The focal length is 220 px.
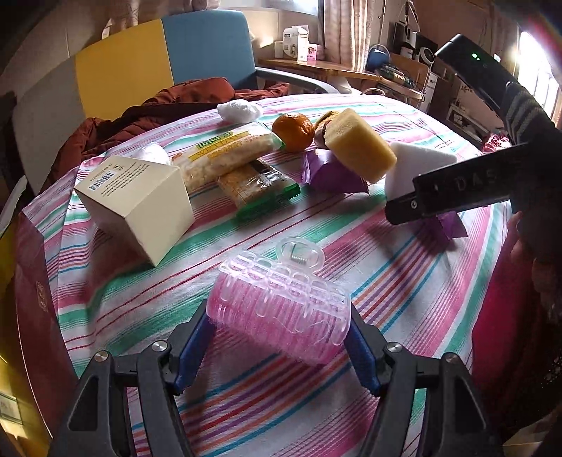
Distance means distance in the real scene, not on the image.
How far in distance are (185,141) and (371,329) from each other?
0.293m

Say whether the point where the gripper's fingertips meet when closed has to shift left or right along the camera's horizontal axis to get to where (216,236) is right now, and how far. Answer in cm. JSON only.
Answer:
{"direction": "left", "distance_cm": 4.3}

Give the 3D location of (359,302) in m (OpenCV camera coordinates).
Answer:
(0.052, 0.035, 0.124)

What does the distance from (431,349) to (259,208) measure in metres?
0.161

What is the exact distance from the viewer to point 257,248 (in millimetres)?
148

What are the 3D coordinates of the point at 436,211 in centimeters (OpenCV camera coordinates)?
(9.3, -2.0, 9.9)

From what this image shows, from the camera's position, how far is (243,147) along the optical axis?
0.165 meters

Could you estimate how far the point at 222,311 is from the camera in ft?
0.292

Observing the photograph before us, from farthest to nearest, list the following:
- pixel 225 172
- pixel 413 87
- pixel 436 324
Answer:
pixel 413 87, pixel 225 172, pixel 436 324

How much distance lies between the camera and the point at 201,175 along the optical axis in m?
0.158

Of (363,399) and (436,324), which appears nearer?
(363,399)

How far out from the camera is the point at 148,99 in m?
0.358

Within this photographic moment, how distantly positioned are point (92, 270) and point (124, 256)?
1.55 inches

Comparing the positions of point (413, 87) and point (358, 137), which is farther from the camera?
point (413, 87)

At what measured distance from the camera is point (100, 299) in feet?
0.379

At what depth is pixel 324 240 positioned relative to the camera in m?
0.154

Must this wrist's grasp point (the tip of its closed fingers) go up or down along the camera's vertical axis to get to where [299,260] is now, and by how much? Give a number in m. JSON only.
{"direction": "up", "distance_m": 0.027}

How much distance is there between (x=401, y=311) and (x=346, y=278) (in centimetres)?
4.4

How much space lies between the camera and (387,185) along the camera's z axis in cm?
18.1

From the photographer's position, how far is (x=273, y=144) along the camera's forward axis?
0.172 meters

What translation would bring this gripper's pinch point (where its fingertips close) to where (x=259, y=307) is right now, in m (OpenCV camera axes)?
(-0.007, -0.009, -0.043)

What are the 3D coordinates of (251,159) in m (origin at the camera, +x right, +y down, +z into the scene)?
(-0.021, -0.073, 0.174)

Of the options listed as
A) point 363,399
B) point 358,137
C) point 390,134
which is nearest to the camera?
point 363,399

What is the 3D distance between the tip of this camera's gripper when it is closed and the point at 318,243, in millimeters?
52

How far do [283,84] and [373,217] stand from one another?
22.71 inches

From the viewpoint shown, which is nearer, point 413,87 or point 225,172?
point 225,172

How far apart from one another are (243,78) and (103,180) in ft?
2.950
